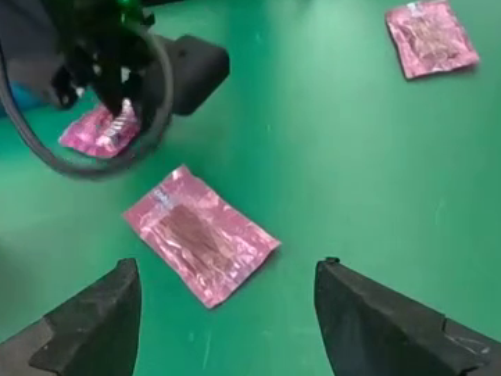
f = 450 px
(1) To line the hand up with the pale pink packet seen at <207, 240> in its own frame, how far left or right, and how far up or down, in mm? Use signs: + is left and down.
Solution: [-2, 77]
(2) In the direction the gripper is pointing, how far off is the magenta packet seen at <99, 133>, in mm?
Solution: 313
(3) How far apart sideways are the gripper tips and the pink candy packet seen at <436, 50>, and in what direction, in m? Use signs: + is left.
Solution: -0.195
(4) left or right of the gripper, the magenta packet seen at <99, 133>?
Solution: left
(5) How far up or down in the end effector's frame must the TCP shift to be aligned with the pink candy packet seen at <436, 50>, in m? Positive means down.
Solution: -0.047
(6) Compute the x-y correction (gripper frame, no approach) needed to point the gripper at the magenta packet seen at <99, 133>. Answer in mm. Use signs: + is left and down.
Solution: [94, 28]
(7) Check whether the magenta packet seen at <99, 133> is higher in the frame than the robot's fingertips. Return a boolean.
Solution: True
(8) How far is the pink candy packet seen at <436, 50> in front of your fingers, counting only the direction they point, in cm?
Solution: 29.6
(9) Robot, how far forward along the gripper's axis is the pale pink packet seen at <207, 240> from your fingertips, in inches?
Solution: 7.4
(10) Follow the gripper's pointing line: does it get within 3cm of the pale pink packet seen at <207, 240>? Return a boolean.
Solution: False
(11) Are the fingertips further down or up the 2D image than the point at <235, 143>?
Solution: Down
